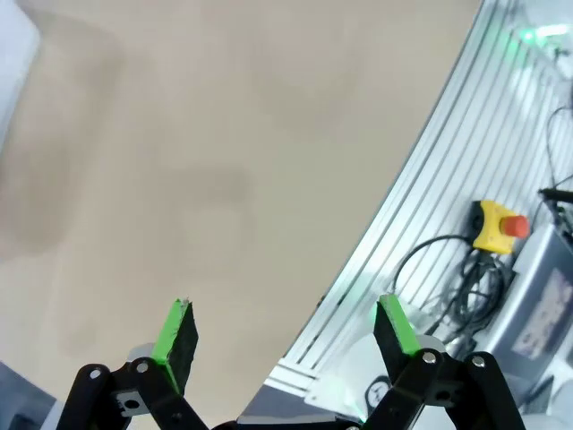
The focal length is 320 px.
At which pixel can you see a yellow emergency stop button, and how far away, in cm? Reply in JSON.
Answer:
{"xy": [498, 227], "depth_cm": 45.9}

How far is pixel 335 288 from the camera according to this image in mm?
498

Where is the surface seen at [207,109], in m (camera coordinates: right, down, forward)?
(-0.070, -0.100, 0.276)

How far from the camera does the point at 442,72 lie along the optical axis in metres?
0.307

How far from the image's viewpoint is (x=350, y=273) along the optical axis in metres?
0.496

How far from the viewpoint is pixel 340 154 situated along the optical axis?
305 mm

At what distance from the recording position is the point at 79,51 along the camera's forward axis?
24.0cm

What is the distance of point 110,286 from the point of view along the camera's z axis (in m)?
0.289

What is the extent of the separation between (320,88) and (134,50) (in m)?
0.182

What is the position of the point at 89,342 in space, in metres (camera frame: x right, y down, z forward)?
(-0.215, 0.134, 0.294)

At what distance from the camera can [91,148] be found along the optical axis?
0.262 m

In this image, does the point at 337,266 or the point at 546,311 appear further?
the point at 546,311

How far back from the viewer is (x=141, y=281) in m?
0.294

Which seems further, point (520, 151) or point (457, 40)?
point (520, 151)

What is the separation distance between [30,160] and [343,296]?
1.529 ft

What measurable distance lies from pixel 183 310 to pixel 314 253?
0.677 feet

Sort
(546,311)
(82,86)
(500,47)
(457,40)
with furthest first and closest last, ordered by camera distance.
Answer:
(546,311) → (500,47) → (457,40) → (82,86)

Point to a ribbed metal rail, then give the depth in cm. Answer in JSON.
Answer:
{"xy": [421, 206], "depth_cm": 49.4}

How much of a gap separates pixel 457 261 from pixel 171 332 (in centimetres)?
55.0
